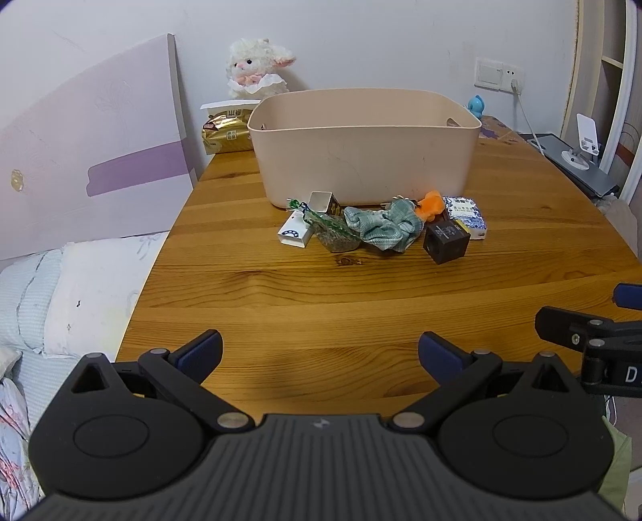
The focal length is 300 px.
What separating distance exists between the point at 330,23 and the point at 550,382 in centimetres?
76.2

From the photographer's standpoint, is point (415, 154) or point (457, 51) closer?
point (415, 154)

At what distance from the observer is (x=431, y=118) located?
44.2 centimetres

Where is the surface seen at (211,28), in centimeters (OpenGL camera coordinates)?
(-26.5, 55.9, -52.1)

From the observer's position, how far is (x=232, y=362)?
0.784 ft

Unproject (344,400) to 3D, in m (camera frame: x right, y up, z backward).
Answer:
(0.017, -0.106, -0.210)

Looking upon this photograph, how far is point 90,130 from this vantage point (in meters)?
0.58

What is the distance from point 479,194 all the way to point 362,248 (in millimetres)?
221

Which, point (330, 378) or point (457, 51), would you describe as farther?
point (457, 51)

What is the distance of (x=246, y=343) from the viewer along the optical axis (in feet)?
0.83

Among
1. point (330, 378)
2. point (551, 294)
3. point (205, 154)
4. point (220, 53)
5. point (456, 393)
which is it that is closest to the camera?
point (456, 393)

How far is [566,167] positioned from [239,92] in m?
0.82

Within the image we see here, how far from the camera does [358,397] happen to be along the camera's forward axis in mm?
211

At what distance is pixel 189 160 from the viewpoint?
69.1 centimetres

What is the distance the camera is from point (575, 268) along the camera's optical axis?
0.915 feet

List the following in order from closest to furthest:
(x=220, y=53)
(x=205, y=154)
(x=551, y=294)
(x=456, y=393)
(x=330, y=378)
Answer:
(x=456, y=393) < (x=330, y=378) < (x=551, y=294) < (x=220, y=53) < (x=205, y=154)

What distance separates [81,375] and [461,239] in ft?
1.03

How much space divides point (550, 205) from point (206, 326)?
513 mm

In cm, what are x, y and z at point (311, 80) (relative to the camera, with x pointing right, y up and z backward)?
(-2.5, 44.7, -64.7)

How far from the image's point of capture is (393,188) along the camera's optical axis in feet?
1.14

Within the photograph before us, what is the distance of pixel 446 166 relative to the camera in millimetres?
324

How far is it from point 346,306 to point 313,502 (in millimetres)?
238

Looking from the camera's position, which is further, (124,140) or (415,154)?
(124,140)
